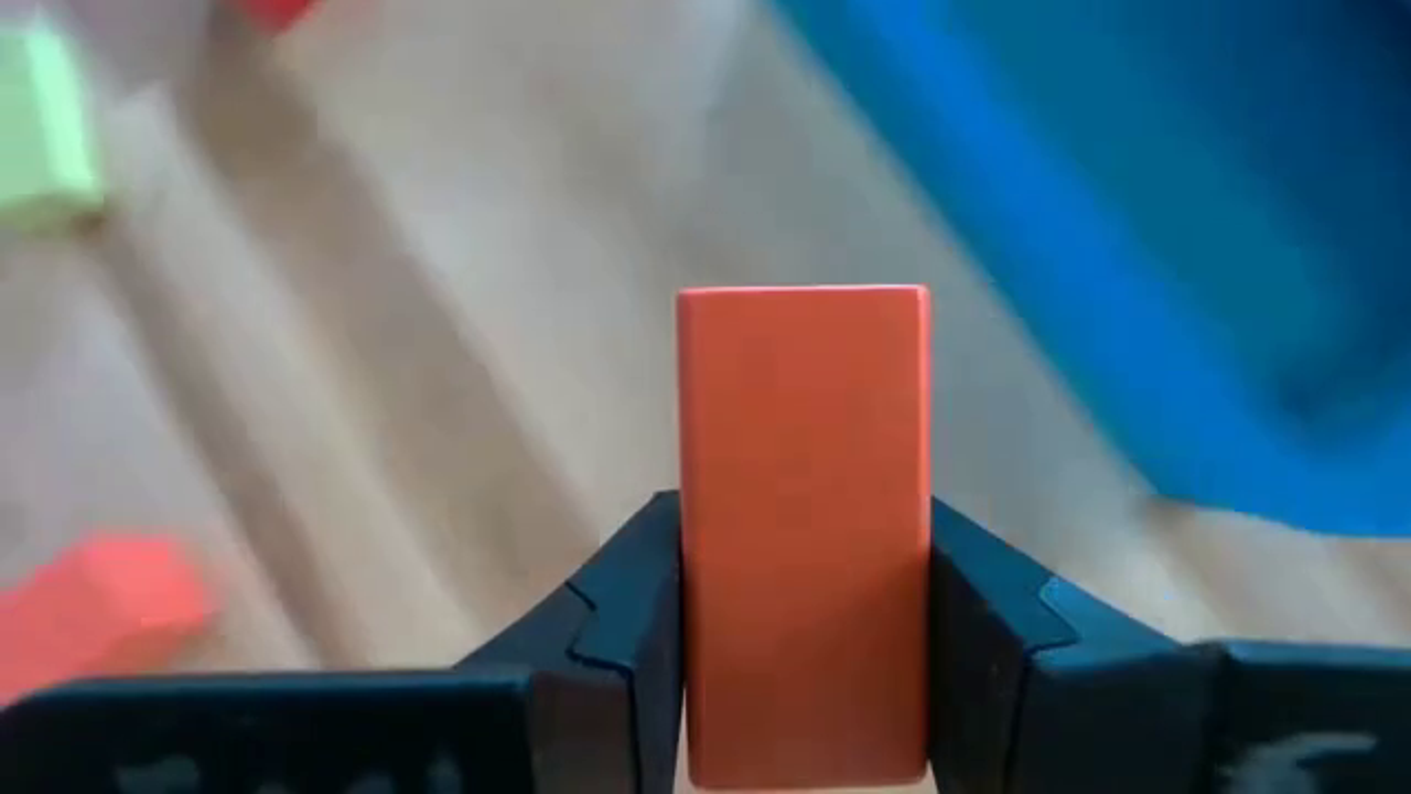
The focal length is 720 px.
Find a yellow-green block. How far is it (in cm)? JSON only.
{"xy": [51, 177], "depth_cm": 22.2}
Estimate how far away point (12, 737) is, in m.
0.036
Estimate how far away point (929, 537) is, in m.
0.086
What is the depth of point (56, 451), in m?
0.212
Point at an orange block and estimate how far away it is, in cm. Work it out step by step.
Position in the image: (805, 360)
Edges: (684, 537), (927, 537)
Size in pixels = 927 - 684 = 243 px
Real size ≈ 2.8 cm
Distance = focal length · real size / size in pixels = 720 · 2.8 / 243 = 8.3 cm
